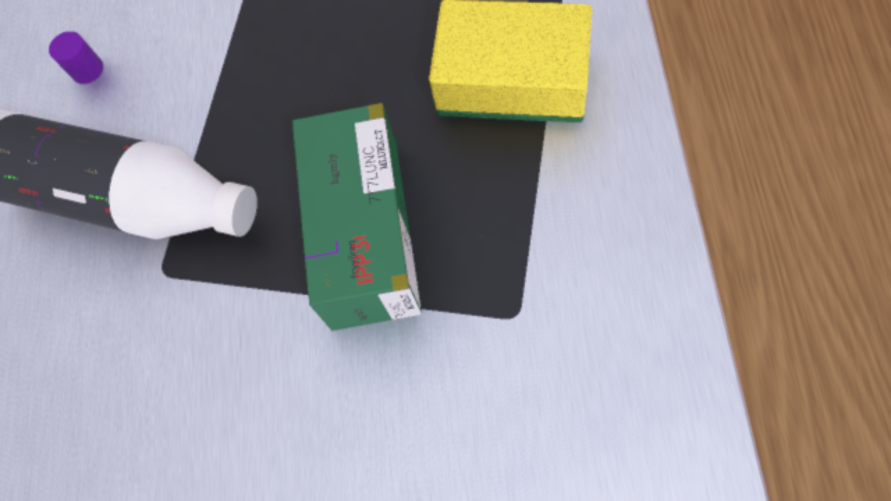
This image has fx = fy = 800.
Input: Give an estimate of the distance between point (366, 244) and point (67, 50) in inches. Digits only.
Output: 10.5
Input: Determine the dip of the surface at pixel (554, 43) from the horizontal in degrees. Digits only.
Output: 0
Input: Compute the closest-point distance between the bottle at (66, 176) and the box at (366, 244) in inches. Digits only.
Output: 1.3
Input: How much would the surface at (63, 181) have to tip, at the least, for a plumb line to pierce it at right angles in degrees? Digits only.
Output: 33
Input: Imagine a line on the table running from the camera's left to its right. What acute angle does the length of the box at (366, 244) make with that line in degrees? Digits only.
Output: 81
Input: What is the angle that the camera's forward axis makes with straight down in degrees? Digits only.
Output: 23
